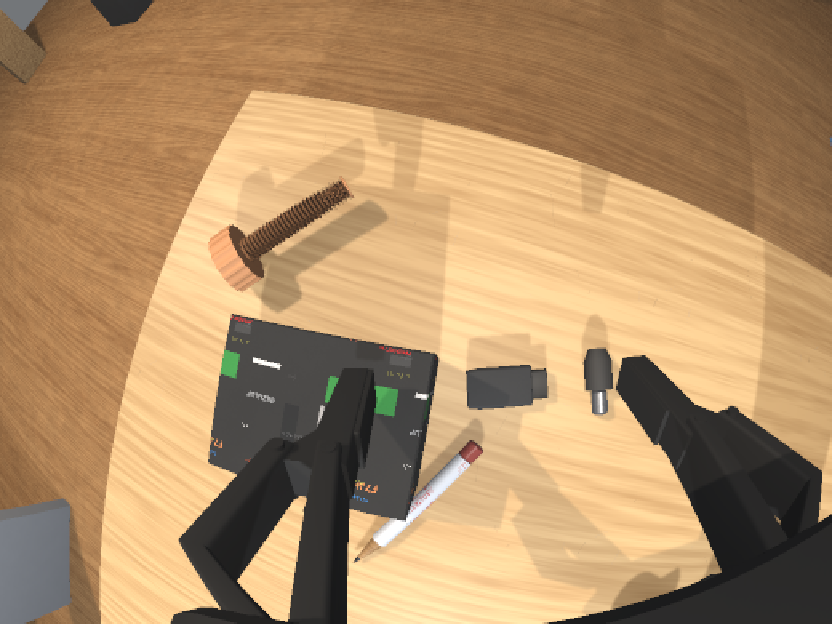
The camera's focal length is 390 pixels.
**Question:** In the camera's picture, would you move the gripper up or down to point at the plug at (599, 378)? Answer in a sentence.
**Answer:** To point straight at the plug at (599, 378), the robot's hand shifts in its camera picture down.

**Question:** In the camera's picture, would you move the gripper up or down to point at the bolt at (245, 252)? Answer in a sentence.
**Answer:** To point straight at the bolt at (245, 252), the robot's hand shifts in its camera picture up.

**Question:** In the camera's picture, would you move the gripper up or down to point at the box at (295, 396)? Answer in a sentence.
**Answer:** To point straight at the box at (295, 396), the robot's hand shifts in its camera picture down.

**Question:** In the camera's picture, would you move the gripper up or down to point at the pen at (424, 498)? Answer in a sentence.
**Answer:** To point straight at the pen at (424, 498), the robot's hand shifts in its camera picture down.

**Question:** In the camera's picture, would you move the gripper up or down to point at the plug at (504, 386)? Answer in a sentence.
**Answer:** To point straight at the plug at (504, 386), the robot's hand shifts in its camera picture down.

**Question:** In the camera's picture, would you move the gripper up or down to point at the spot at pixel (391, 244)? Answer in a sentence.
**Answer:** To point straight at the spot at pixel (391, 244), the robot's hand shifts in its camera picture up.

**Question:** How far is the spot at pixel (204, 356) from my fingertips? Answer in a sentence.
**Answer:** The distance from the fingertips to the spot at pixel (204, 356) is 19.2 cm.

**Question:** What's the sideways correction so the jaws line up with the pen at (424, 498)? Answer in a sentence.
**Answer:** The sideways correction needed to align the end effector with the pen at (424, 498) is 3.0 cm to the left.

